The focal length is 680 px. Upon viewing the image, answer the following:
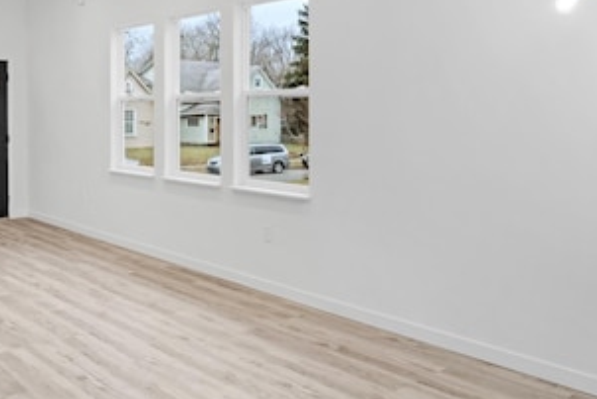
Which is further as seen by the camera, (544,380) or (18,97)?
(18,97)

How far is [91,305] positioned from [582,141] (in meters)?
3.29

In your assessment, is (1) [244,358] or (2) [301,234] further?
(2) [301,234]

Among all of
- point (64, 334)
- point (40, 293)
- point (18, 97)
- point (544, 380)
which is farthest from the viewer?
point (18, 97)

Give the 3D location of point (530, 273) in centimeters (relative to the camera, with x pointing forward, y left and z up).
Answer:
(350, -116, -36)

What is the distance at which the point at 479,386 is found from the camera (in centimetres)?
342

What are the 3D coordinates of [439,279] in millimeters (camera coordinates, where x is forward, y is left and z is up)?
(3901, -791, -435)

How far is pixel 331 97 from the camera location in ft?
14.4

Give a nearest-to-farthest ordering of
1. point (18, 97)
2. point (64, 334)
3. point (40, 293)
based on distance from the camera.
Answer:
point (64, 334), point (40, 293), point (18, 97)

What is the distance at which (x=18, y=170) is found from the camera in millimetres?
8269

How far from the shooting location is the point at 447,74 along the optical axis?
3721 millimetres

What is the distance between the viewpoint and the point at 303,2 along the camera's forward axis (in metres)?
4.67

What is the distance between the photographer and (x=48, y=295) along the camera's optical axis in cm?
497

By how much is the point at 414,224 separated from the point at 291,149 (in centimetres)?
131

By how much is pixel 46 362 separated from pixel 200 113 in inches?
104

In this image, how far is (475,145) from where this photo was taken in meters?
3.65

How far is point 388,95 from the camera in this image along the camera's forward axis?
4025mm

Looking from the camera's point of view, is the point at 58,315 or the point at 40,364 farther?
the point at 58,315

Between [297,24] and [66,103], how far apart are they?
3710mm

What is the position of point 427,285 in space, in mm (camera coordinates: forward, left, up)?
(3966, -736, -475)

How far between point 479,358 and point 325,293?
117 centimetres

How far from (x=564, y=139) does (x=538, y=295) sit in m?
0.79

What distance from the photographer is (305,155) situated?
477 cm
